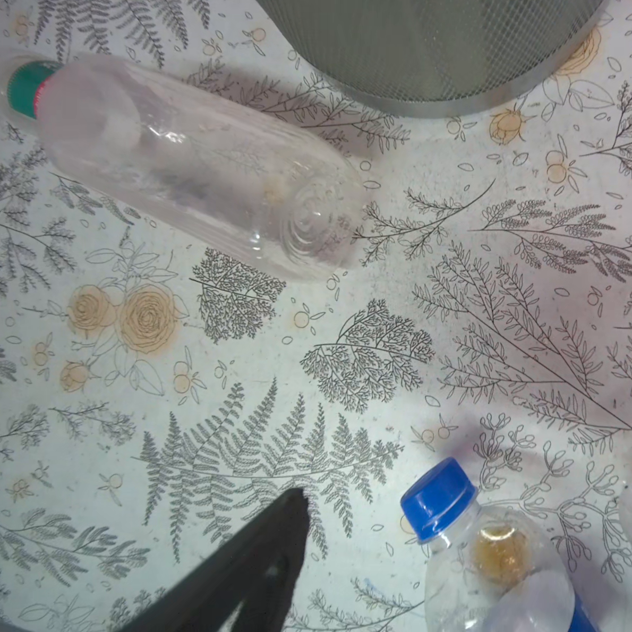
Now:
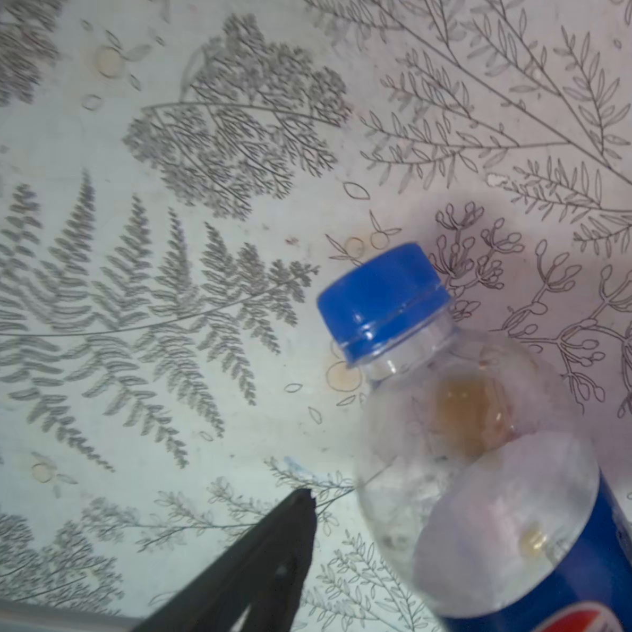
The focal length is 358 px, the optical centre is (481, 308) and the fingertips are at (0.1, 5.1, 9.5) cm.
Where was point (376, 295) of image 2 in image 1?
[439, 500]
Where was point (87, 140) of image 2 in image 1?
[279, 360]
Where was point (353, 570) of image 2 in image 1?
out of view
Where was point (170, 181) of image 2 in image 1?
[322, 387]
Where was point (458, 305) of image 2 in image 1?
[491, 480]
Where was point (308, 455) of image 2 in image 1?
[381, 579]
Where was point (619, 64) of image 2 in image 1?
[595, 338]
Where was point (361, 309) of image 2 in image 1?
[430, 508]
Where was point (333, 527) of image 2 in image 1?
out of view
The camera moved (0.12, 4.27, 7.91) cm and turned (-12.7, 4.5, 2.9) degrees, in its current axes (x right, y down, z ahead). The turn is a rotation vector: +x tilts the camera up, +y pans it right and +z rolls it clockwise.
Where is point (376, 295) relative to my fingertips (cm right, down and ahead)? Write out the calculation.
Same point in image 1: (439, 500)
Lens distortion: small, but non-square pixels can throw off triangulation
Estimated depth ≈ 8.3 cm
Right of the camera = (x - centre x) · depth / focal length = (376 - 481) · 8.3 / 358 = -2.4 cm
Down from the camera = (y - centre y) · depth / focal length = (295 - 308) · 8.3 / 358 = -0.3 cm
From the fingertips = (right, down, depth) - fingertips = (-2.4, -0.3, 8.3) - (0.1, 5.1, 9.5) = (-2.5, -5.4, -1.2) cm
If I closed now, would that point be between the fingertips? no
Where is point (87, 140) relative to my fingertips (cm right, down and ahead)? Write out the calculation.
Same point in image 1: (279, 360)
Lens distortion: small
Without the rotation = (279, 360) rotated by (12.7, -4.5, -2.9) degrees = (244, 292)
Disparity in x = 244 - 87 = 157 px
Pixels from centre = 244 - 481 = -237 px
Depth = (focal length · move right - pixels from centre · move ahead) / disparity = (358 · 0.12 - (-237) · 7.91) / 157 = (42.96 - (-1874.67)) / 157 = 1917.63 / 157 = 12.2 cm
Right of the camera ≈ -13.5 cm
Down from the camera ≈ -5.4 cm
From the fingertips = (right, down, depth) - fingertips = (-13.5, -5.4, 12.2) - (0.1, 5.1, 9.5) = (-13.6, -10.5, 2.7) cm
If I closed now, would that point be between the fingertips? no
